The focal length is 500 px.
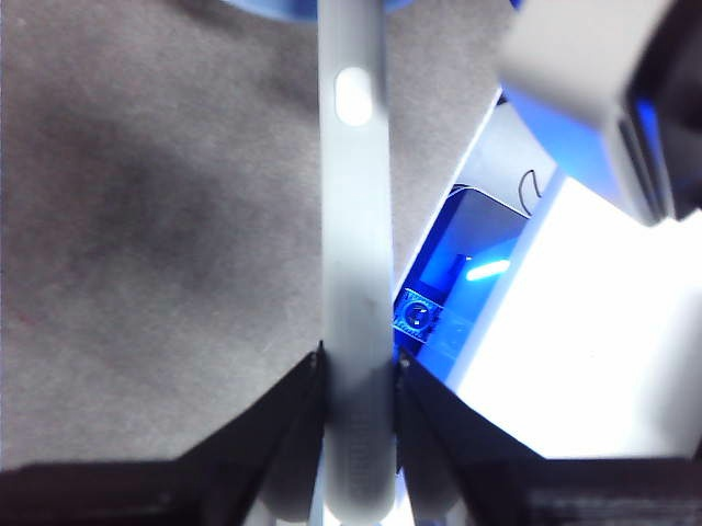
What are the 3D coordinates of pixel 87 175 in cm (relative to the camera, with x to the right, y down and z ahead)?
(-12.6, -4.1, 23.2)

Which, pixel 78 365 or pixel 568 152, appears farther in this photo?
pixel 78 365

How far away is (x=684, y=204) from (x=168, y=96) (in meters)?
0.217

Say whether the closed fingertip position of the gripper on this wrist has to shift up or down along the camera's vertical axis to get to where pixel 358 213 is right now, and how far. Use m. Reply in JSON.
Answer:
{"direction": "up", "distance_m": 0.039}

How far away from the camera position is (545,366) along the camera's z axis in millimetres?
254

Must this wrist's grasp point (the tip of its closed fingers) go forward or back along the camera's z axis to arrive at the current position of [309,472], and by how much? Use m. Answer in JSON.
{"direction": "back", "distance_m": 0.023}

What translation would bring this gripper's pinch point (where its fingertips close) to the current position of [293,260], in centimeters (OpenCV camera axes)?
(-3.2, -2.9, 10.8)

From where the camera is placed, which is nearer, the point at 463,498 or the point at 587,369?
the point at 463,498

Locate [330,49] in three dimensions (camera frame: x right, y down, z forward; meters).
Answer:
(-0.007, -0.051, 0.118)

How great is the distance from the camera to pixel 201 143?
0.238 m

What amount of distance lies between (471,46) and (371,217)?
180mm

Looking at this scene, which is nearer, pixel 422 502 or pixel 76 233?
pixel 422 502

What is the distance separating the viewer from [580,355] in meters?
0.256

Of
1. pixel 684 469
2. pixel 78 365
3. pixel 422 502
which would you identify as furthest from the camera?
pixel 78 365

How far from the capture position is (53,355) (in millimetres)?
227

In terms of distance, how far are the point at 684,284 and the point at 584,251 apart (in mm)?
58

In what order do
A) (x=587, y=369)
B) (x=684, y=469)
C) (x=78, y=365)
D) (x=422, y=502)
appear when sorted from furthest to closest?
(x=587, y=369) → (x=78, y=365) → (x=422, y=502) → (x=684, y=469)

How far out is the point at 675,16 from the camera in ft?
0.240

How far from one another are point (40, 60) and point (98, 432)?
17.4 centimetres

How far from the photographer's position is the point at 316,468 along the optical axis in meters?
0.118

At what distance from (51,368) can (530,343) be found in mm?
228

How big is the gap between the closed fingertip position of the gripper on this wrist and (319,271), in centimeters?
11.4

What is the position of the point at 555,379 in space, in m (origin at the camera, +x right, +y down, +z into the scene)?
(0.100, 0.059, 0.254)

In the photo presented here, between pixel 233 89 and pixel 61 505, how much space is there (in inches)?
8.69

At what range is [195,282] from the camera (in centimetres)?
23.5

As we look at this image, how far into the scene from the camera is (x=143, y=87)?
236mm

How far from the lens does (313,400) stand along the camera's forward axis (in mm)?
107
